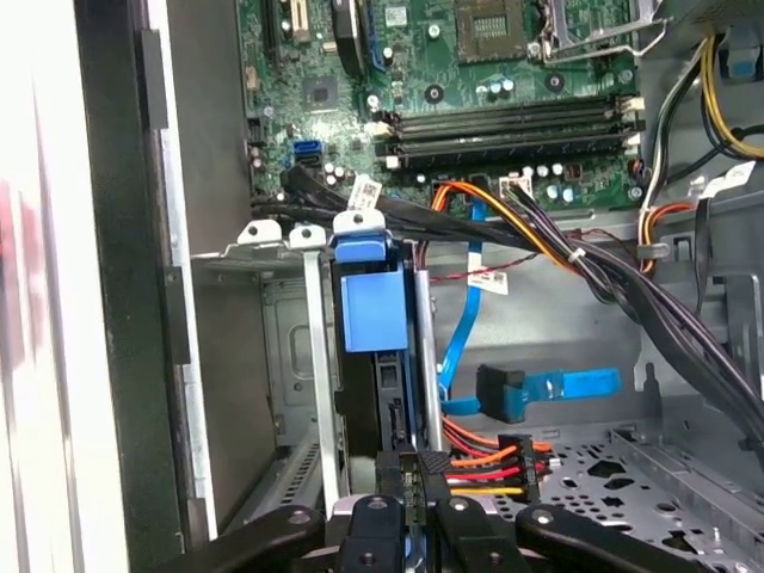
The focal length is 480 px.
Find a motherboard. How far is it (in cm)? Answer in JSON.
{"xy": [412, 94], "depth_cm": 29.6}
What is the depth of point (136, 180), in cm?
14.6
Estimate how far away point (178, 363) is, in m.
0.153
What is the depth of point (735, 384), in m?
0.187
